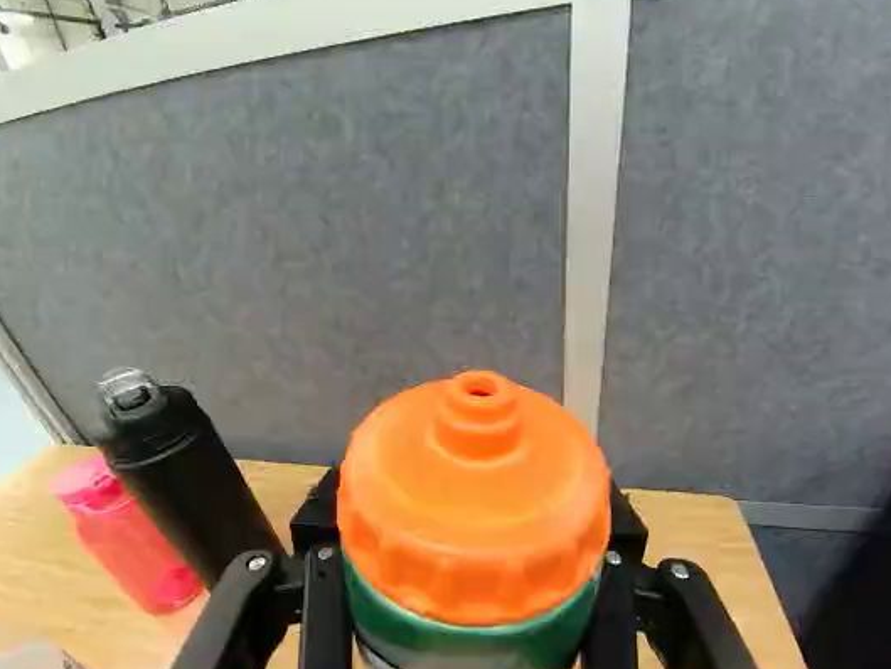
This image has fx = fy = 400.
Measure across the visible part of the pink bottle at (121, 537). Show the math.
True span ≈ 17.7 cm
Endpoints: (66, 470), (181, 610)
Apparent span = sqrt((181 - 66)^2 + (610 - 470)^2) = 181 px
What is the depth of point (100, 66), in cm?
36.8
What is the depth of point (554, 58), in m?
0.306
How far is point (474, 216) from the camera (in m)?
0.382
